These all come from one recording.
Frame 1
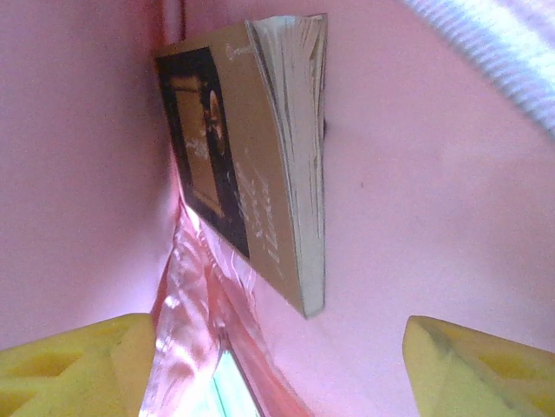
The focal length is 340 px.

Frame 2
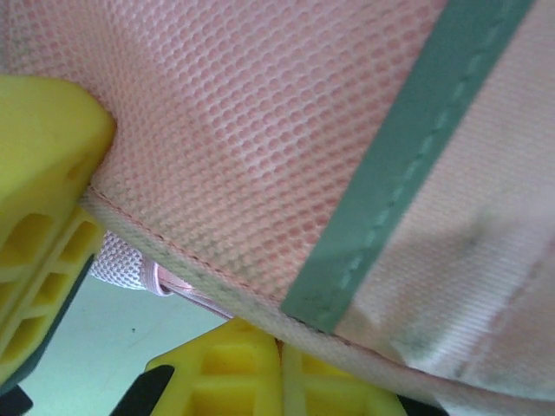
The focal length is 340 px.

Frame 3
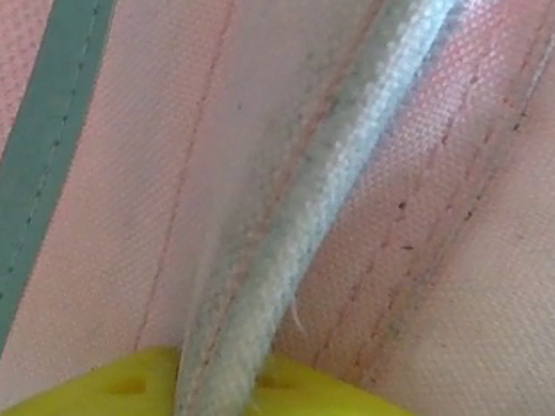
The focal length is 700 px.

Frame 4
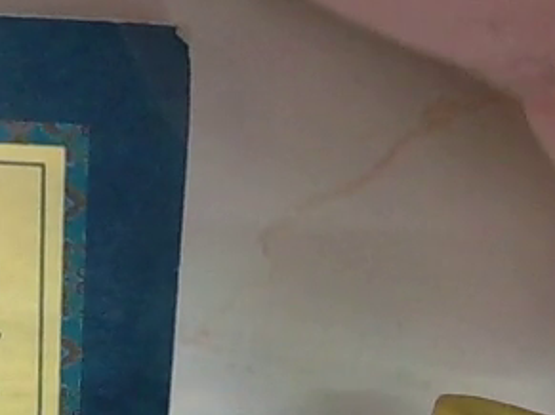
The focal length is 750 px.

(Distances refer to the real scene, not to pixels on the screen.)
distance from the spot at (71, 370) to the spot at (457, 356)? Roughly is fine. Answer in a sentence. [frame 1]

The straight-line distance between the spot at (71, 370) and the spot at (457, 356) is 3 inches.

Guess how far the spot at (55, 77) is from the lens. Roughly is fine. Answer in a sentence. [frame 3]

Relative to the camera, the spot at (55, 77) sits at a depth of 4 inches.

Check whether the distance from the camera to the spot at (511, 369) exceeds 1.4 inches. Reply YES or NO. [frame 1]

YES

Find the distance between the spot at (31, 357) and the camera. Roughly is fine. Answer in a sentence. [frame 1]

The camera is separated from the spot at (31, 357) by 3 inches.

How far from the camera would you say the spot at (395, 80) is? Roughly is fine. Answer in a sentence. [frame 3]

The spot at (395, 80) is at a depth of 3 inches.

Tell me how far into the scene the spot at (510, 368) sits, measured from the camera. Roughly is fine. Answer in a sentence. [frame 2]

Relative to the camera, the spot at (510, 368) sits at a depth of 2 inches.

